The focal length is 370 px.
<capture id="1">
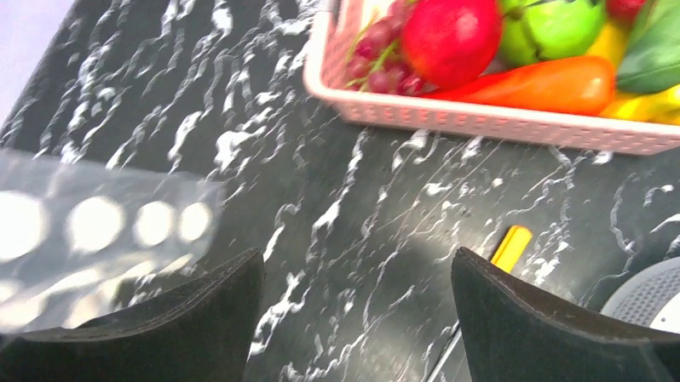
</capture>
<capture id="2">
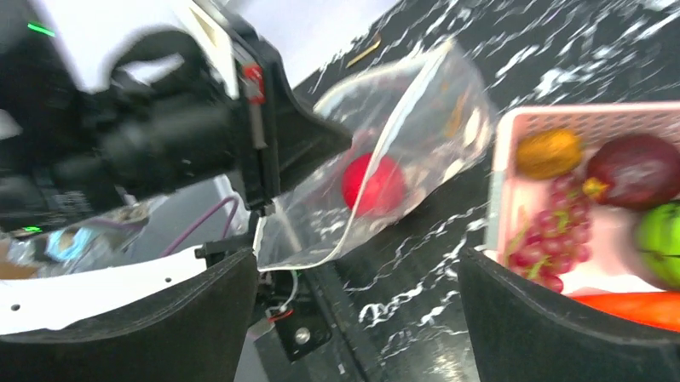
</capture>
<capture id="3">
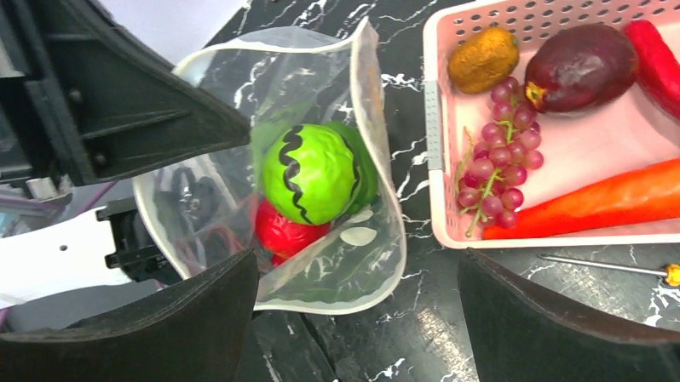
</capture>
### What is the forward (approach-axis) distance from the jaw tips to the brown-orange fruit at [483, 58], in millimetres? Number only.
227

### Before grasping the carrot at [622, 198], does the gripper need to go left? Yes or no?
no

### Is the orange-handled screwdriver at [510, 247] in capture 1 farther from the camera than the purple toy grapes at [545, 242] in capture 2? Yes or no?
no

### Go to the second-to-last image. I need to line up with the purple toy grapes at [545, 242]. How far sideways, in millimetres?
right 181

